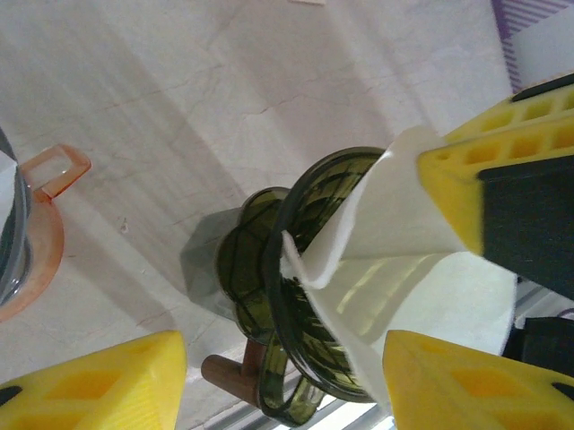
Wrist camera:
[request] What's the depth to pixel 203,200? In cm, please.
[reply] 28.9 centimetres
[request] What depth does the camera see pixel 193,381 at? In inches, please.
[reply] 10.7 inches
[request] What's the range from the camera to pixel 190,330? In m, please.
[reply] 0.275 metres
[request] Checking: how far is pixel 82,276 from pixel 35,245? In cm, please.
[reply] 3.6 centimetres
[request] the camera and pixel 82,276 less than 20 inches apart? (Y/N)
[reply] Y
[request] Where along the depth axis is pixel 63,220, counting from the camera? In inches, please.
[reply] 9.4 inches
